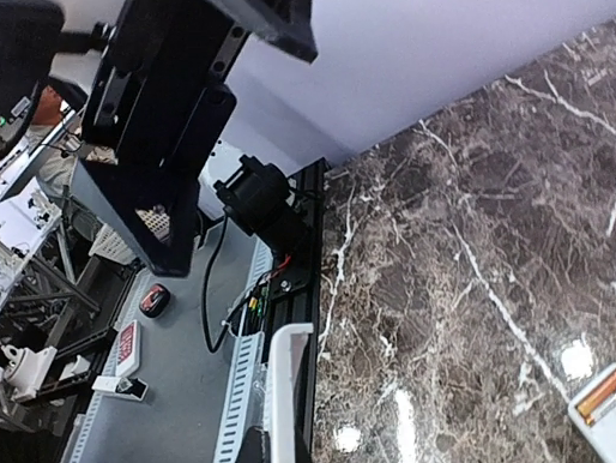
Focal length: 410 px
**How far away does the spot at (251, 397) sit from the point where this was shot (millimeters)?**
440

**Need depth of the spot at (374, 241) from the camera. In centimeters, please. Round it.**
51

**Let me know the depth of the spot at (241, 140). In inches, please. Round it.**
29

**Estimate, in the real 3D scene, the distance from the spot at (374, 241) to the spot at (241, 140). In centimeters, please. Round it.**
35

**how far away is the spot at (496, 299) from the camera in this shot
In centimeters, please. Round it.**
35

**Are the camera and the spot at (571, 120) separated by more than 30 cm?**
Yes.

